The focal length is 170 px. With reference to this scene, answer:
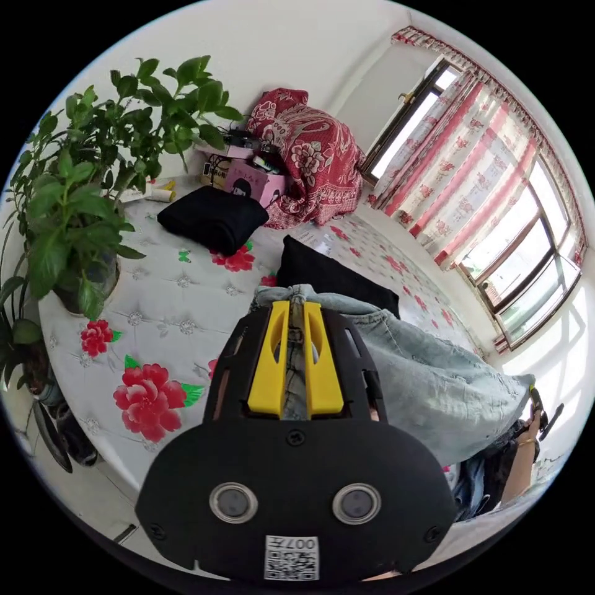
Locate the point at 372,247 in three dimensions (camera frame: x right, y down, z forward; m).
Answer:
(0.522, -0.394, 1.149)

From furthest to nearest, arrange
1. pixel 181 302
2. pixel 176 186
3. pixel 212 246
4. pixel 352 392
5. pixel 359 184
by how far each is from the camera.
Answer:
pixel 359 184 → pixel 176 186 → pixel 212 246 → pixel 181 302 → pixel 352 392

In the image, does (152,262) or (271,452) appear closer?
(271,452)

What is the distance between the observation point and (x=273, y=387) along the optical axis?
0.220 feet

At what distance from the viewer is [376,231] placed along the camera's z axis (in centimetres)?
144.5

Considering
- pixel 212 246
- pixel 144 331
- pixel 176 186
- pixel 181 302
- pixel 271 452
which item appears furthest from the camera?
pixel 176 186

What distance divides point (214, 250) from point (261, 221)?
0.21 metres

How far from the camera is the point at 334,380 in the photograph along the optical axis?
7.0 cm

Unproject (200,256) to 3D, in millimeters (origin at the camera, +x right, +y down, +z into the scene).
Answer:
(-258, -121, 402)

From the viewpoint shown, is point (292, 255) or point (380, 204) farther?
point (380, 204)

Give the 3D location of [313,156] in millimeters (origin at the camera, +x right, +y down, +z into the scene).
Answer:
(56, -560, 528)

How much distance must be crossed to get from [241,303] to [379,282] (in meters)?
0.72

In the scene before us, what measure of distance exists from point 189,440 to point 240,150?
0.79 meters

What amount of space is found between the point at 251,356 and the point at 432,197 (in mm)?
1758

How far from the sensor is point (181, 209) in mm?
396

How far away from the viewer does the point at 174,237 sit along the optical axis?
394mm

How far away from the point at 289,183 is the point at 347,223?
725mm

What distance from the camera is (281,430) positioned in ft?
0.16

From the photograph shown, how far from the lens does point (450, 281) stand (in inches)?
53.76

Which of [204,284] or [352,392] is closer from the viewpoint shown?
[352,392]

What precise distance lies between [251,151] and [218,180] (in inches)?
7.11

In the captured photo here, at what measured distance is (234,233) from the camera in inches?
15.87

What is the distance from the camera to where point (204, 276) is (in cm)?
37.5
